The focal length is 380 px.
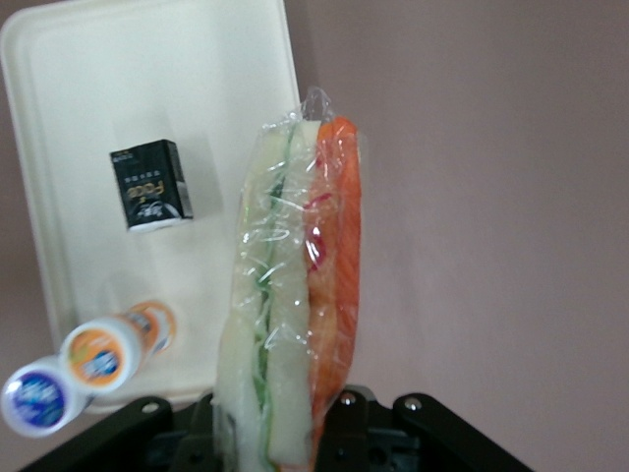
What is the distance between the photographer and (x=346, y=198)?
12.5 centimetres

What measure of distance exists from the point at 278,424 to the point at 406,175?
11.04 inches

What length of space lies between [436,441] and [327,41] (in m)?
0.339

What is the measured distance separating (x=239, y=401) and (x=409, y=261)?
266 mm

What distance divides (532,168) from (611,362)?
0.191 metres

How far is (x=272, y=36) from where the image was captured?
0.342m

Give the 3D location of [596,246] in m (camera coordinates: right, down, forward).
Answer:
(0.250, 0.009, 0.338)

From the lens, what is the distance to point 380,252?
34.8 centimetres

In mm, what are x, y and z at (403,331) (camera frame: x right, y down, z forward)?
(78, 88, 349)

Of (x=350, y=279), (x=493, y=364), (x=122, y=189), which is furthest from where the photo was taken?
(x=493, y=364)

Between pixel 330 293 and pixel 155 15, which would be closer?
pixel 330 293

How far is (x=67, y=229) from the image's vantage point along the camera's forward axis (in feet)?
1.179

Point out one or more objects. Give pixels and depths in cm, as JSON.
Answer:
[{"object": "orange-capped cup", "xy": [109, 349], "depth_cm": 27.6}, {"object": "blue-capped cup", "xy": [35, 398], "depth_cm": 28.0}, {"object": "wrapped sandwich", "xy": [296, 294], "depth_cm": 11.3}, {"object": "small black carton", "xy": [150, 183], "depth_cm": 32.3}, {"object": "tray", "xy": [148, 88], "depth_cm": 35.0}]

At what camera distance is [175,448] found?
0.081 meters

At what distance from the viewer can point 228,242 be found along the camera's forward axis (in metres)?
0.352

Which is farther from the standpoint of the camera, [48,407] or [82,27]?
[82,27]

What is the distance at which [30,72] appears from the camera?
356mm

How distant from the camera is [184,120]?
34.9 cm
